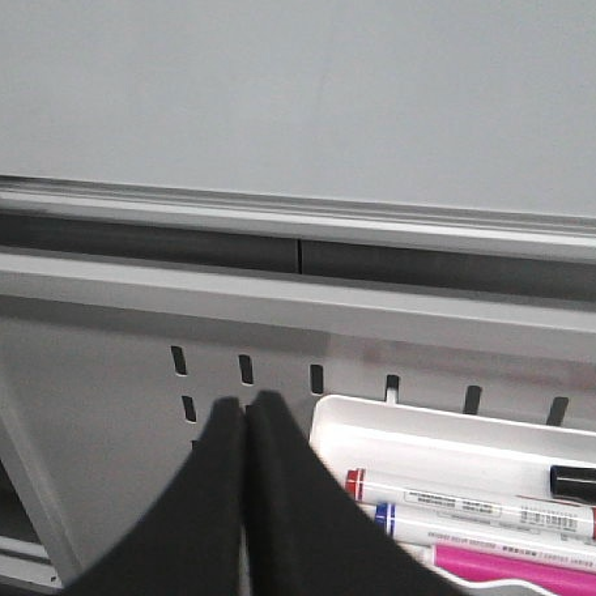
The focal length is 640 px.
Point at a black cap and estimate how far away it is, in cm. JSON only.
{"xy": [587, 484], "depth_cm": 31.7}
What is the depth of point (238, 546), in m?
0.070
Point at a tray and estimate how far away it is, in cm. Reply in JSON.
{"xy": [446, 446], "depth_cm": 34.7}
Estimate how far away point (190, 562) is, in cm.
6.6
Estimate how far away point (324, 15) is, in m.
0.226
